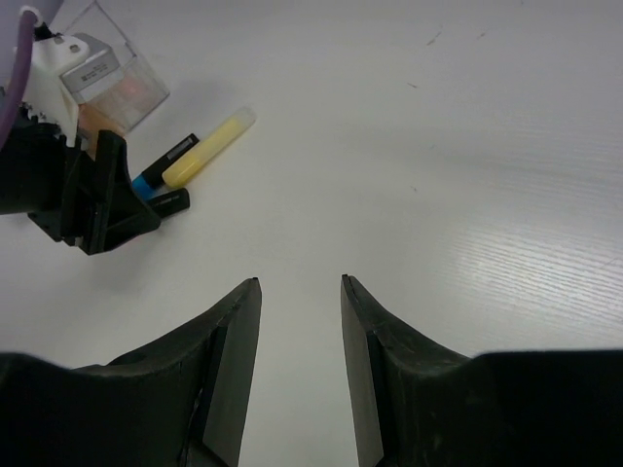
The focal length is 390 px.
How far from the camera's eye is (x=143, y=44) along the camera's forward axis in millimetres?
529

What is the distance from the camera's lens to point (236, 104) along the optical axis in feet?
1.406

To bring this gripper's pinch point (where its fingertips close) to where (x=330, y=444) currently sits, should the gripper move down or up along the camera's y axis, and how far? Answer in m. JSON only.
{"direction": "down", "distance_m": 0.133}

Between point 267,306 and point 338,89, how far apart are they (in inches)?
8.83

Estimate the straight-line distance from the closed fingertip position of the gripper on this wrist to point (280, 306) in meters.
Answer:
0.187

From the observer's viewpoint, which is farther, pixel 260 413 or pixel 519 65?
pixel 519 65

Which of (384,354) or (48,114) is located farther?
(48,114)

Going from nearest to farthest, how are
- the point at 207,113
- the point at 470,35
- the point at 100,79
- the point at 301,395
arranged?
the point at 100,79, the point at 301,395, the point at 470,35, the point at 207,113

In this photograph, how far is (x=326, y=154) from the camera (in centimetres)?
36.5

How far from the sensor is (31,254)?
1.527 ft

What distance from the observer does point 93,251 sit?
0.313 m

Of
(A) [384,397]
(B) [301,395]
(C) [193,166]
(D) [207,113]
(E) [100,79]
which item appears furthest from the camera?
(D) [207,113]

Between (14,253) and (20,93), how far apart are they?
329 mm

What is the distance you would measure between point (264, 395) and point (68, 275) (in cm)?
28.0

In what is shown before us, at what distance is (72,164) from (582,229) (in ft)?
1.213

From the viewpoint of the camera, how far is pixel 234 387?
3.89 inches

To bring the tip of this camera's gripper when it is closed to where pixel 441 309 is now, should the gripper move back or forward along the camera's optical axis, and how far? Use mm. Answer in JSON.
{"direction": "forward", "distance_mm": 135}

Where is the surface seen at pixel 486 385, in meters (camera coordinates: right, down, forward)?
(0.015, 0.013, 0.032)

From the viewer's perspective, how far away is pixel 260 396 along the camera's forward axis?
31.0 cm

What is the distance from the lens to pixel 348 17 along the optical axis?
0.415m

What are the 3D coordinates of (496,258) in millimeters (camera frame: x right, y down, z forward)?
(136, 16, 283)

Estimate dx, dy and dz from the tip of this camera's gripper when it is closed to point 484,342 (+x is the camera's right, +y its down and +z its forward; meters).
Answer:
(0.125, 0.055, 0.118)

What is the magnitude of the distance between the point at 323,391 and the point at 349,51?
0.330 meters

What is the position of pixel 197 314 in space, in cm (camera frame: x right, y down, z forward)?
(-10.8, 7.3, 35.6)

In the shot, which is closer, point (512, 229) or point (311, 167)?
point (512, 229)

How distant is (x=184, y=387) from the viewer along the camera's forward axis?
6.3cm

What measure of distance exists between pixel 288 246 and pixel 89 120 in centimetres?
29.0
